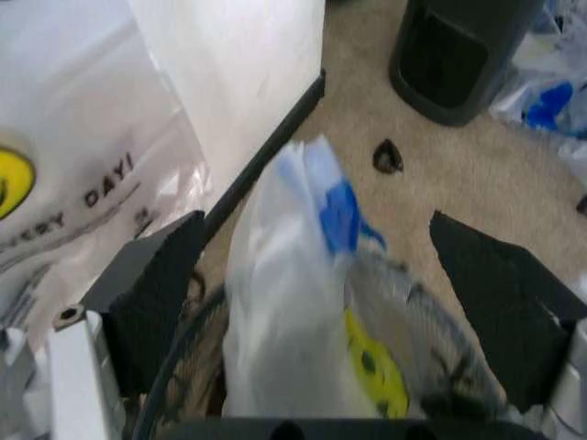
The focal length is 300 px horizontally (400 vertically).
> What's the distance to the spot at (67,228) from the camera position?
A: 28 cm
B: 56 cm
A: 28 cm
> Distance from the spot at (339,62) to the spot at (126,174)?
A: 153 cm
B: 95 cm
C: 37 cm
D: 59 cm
D: 59 cm
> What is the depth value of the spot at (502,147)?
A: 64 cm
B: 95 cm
A: 64 cm
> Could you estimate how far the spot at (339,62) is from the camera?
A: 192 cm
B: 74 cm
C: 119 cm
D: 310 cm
B: 74 cm
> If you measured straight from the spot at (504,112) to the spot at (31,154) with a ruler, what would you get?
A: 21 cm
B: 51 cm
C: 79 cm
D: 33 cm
C: 79 cm
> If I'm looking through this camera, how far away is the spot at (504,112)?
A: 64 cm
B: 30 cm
A: 64 cm
